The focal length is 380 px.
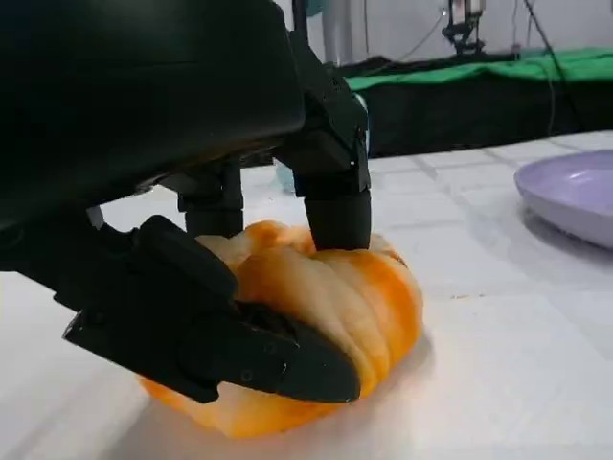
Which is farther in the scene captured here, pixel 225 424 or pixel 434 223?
pixel 434 223

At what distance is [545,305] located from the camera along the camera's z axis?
0.526ft

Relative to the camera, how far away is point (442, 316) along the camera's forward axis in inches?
6.36

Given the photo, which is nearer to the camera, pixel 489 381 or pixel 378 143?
pixel 489 381

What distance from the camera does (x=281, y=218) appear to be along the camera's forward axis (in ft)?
1.045

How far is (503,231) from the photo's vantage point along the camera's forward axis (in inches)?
9.47

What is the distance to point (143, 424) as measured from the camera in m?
0.124

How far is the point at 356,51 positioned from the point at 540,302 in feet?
6.412

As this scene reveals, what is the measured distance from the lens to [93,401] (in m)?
0.137

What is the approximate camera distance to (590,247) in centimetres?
20.5

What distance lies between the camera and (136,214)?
38.7 centimetres

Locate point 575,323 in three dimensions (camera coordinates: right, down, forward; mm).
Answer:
(103, 36, 146)

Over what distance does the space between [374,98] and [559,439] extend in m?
0.695

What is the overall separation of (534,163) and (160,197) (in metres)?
0.386

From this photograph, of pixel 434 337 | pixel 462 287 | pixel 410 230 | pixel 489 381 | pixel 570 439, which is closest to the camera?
pixel 570 439

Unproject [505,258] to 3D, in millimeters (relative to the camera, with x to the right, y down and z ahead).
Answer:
(106, 15, 205)

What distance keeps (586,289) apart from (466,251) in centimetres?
6.3
